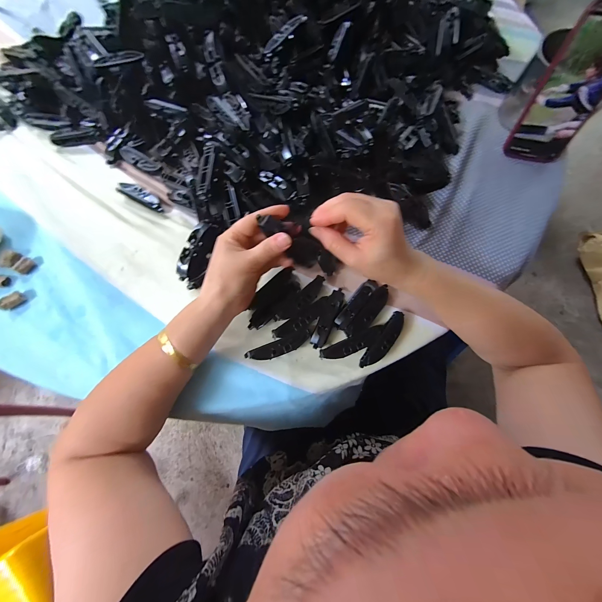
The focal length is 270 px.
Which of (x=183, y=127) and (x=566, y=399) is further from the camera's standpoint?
(x=183, y=127)

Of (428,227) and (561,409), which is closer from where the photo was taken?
(561,409)

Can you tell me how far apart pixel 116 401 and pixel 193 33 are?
18.83 inches

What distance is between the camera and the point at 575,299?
116.8 cm

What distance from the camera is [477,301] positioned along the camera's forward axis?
30.2 cm

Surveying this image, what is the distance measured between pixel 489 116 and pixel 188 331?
0.542 m

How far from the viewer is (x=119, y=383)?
0.274m

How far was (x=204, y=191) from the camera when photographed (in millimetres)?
335

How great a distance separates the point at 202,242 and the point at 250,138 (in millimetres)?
152

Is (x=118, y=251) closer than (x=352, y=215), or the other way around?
(x=352, y=215)

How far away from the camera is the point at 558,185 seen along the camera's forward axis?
0.383 m

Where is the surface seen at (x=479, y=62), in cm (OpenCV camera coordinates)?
(30.8, -41.0, 46.6)

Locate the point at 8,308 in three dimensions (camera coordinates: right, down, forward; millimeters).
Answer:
(-383, 10, 354)

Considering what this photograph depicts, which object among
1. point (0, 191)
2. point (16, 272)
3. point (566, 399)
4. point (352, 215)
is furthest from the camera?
point (0, 191)

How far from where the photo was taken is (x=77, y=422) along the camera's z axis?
0.266 meters

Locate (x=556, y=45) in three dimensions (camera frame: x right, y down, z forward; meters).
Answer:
(0.319, -0.319, 0.337)

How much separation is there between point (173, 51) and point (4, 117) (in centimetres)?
33.6

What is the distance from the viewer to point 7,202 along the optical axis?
0.407 meters

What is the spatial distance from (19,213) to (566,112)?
77.6 centimetres

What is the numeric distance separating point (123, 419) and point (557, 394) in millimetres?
429

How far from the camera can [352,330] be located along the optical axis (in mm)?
319

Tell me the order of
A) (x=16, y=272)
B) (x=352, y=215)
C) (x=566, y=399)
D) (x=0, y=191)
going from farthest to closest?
(x=0, y=191)
(x=16, y=272)
(x=566, y=399)
(x=352, y=215)

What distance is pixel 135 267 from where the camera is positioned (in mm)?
372
